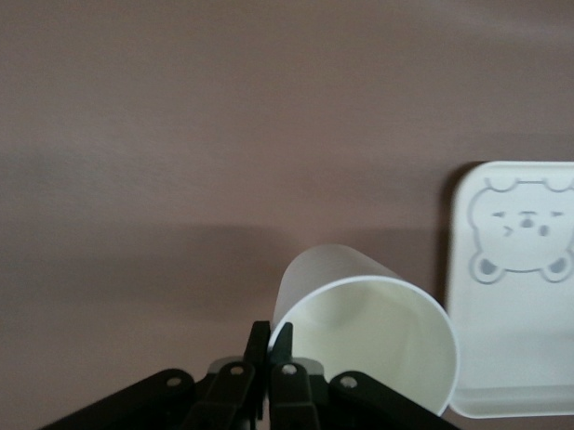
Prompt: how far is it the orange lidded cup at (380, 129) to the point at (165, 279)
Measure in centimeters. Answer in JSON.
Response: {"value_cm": null}

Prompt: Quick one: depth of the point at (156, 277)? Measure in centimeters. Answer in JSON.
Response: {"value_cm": 29.0}

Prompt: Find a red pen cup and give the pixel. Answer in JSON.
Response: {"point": null}

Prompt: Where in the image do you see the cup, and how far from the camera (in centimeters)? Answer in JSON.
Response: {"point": [375, 336], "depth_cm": 19.5}

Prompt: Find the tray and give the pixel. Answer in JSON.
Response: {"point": [513, 355]}

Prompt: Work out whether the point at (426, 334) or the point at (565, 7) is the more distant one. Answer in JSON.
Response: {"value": "point at (565, 7)"}

